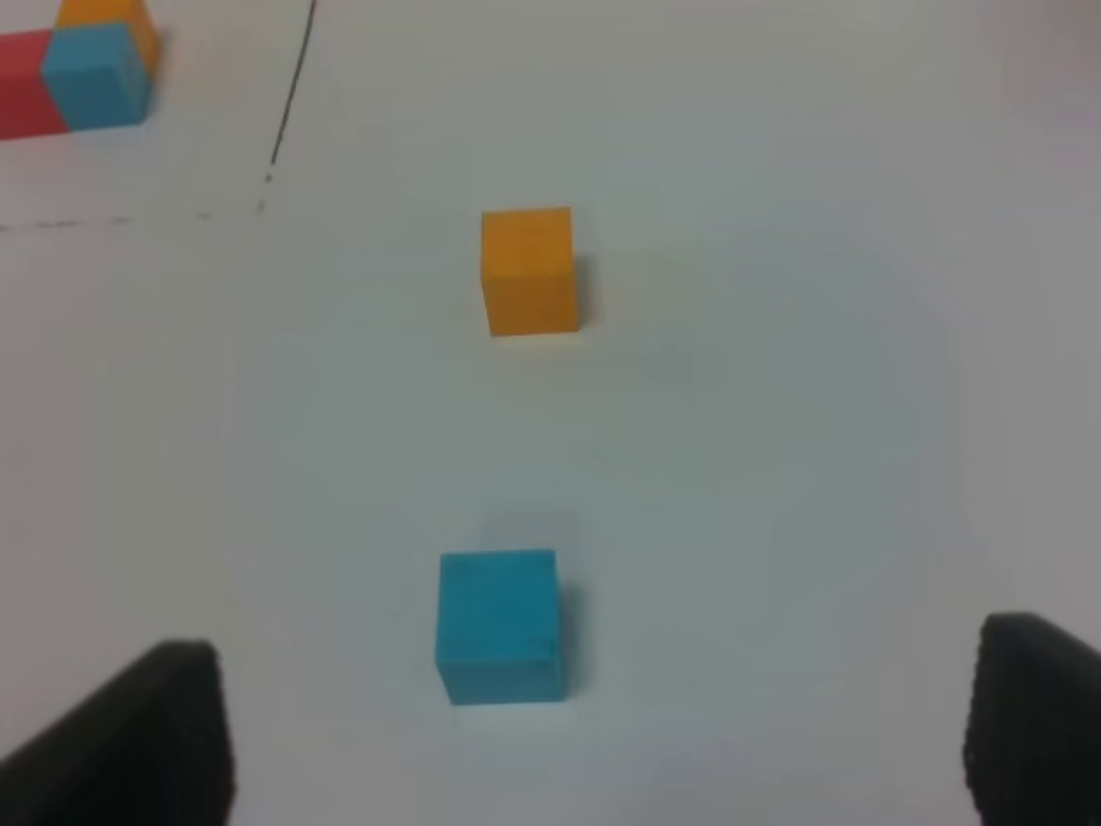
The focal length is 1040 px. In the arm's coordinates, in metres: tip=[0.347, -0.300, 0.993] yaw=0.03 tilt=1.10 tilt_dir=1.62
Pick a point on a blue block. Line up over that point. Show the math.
Blue block: at (501, 625)
Going straight down, the gripper lands: below the image
Offset right in the image ≈ -0.020 m
Offset up in the image ≈ 0.103 m
Image right, in the arm's axes = (cos(yaw), sin(yaw)) = (cos(0.03), sin(0.03)) = (1.000, 0.030)
Image up, in the arm's axes = (-sin(yaw), cos(yaw)) = (-0.030, 1.000)
Move = offset right × image right + offset up × image up = -0.020 × (1.000, 0.030) + 0.103 × (-0.030, 1.000) = (-0.023, 0.102) m
New position = tip + move = (0.347, -0.300) + (-0.023, 0.102) = (0.324, -0.198) m
Distance to move = √((-0.023)² + 0.102²) = 0.105 m
Already lined up (within 0.02 m)? 0.105 ≥ 0.02, so no
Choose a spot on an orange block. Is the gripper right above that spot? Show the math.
Orange block: at (528, 269)
Going straight down, the gripper lands: below the image
Offset right in the image ≈ -0.010 m
Offset up in the image ≈ 0.252 m
Image right, in the arm's axes = (cos(yaw), sin(yaw)) = (cos(0.03), sin(0.03)) = (1.000, 0.030)
Image up, in the arm's axes = (-sin(yaw), cos(yaw)) = (-0.030, 1.000)
Move = offset right × image right + offset up × image up = -0.010 × (1.000, 0.030) + 0.252 × (-0.030, 1.000) = (-0.018, 0.252) m
New position = tip + move = (0.347, -0.300) + (-0.018, 0.252) = (0.329, -0.048) m
Distance to move = √((-0.018)² + 0.252²) = 0.253 m
Lined up (within 0.02 m)? 0.253 ≥ 0.02, so no
